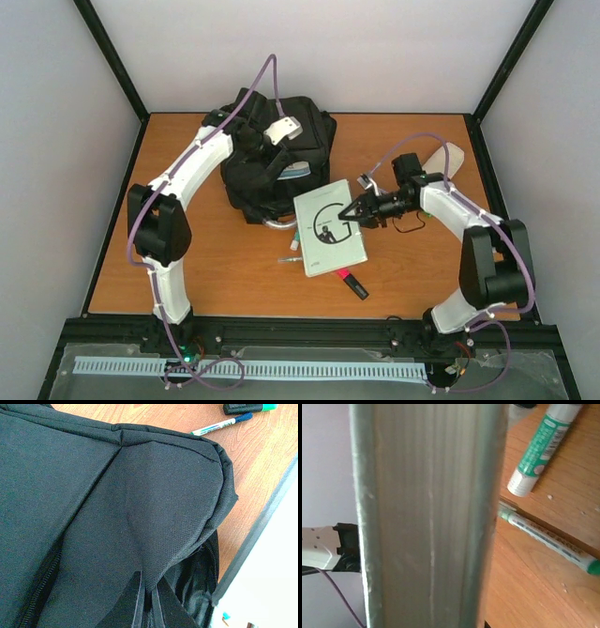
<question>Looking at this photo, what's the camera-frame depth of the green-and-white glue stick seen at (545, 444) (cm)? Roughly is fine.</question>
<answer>22 centimetres.</answer>
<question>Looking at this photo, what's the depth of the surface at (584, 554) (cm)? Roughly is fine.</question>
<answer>21 centimetres.</answer>
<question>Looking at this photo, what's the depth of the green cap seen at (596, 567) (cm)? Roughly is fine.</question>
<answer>20 centimetres.</answer>
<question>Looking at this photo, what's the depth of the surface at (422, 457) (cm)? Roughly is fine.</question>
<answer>5 centimetres.</answer>
